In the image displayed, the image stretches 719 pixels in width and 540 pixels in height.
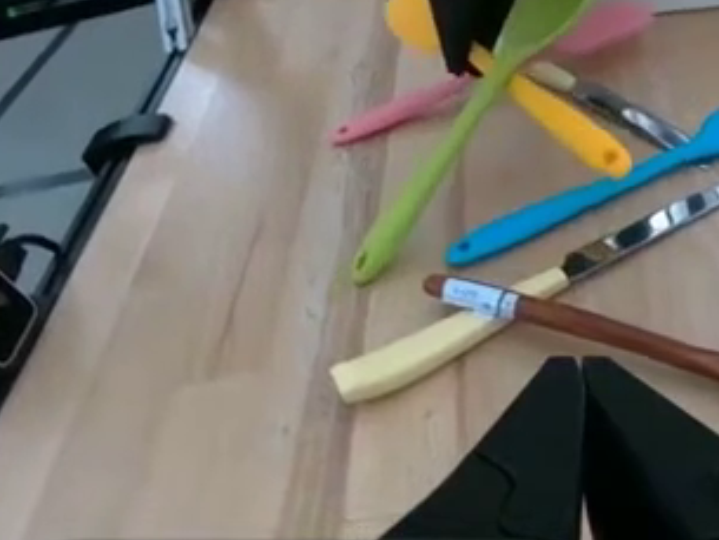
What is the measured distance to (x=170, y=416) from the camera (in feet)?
1.20

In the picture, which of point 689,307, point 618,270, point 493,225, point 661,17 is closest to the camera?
point 689,307

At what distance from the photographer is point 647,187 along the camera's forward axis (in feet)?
1.19

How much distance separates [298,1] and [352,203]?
0.31 m

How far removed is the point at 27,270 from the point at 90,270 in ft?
0.12

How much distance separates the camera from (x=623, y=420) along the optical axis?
3.11 inches

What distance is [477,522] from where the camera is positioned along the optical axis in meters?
0.06

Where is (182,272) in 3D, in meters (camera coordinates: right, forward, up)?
(-0.093, 0.440, -0.001)

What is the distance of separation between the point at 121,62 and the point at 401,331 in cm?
302.9

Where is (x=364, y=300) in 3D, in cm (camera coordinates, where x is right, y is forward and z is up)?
(0.4, 37.5, -1.5)

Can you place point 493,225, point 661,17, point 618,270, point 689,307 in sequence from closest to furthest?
point 689,307, point 618,270, point 493,225, point 661,17

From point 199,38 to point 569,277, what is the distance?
1.488ft

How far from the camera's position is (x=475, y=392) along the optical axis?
31.3 centimetres

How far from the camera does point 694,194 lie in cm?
34.4

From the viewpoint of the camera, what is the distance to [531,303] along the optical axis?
31.2cm

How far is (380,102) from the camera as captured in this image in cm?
50.3

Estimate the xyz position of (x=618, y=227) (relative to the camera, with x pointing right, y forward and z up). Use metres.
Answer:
(0.124, 0.349, 0.020)

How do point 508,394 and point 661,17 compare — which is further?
point 661,17

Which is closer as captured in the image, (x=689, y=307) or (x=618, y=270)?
(x=689, y=307)

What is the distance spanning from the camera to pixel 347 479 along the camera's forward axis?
0.31 meters

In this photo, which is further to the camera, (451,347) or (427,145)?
(427,145)

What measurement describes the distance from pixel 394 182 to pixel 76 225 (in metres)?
0.21

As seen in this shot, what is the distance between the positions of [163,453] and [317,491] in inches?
3.14
